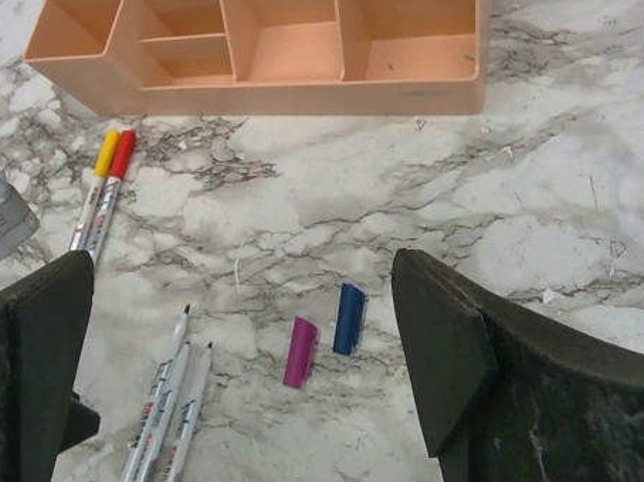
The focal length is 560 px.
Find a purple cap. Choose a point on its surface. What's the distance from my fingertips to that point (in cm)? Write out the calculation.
Where the fingertips would meet: at (242, 261), depth ≈ 14.9 cm
Purple cap: at (300, 350), depth ≈ 33.8 cm
Forward = object depth - fingertip depth = 33.8 - 14.9 = 18.9 cm
Right of the fingertips ≈ 2.6 cm
Down from the fingertips ≈ 7.7 cm
Straight-line distance = √(forward² + right² + down²) = √(18.9² + 2.6² + 7.7²) = 20.6 cm
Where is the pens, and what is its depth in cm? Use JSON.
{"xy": [166, 417], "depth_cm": 36.1}
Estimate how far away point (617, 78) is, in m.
0.329
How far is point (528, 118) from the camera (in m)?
0.343
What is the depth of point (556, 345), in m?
0.082
